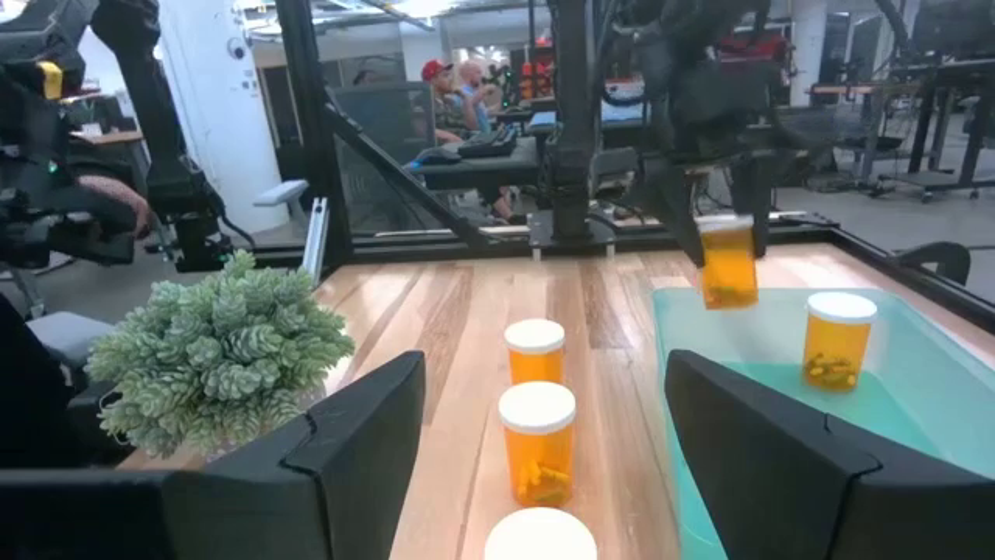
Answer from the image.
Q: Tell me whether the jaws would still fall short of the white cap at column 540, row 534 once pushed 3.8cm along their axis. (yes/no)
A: yes
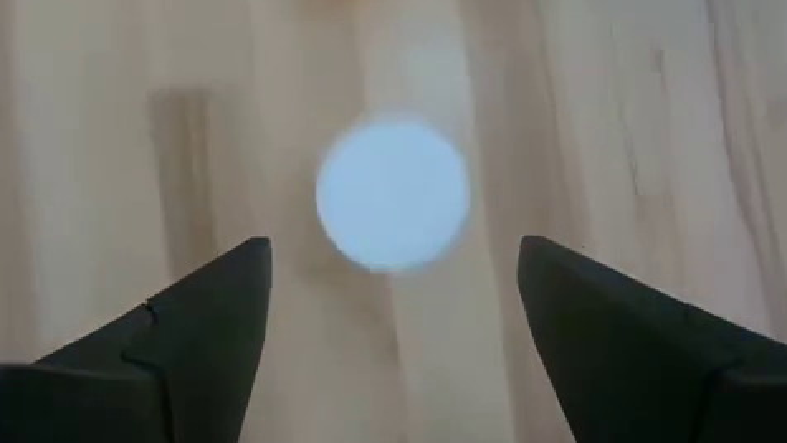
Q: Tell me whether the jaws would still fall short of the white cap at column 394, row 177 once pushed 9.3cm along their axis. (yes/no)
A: no
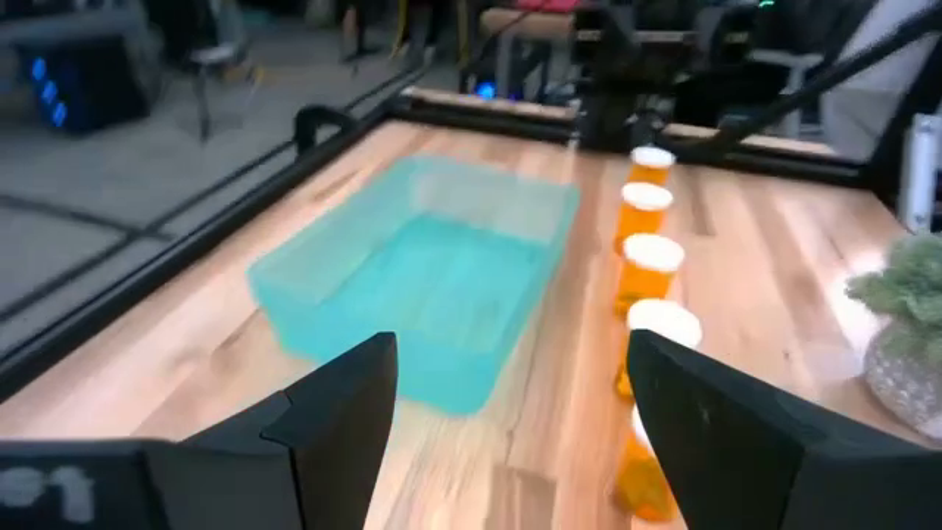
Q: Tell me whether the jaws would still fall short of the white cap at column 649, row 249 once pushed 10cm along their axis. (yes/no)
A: yes
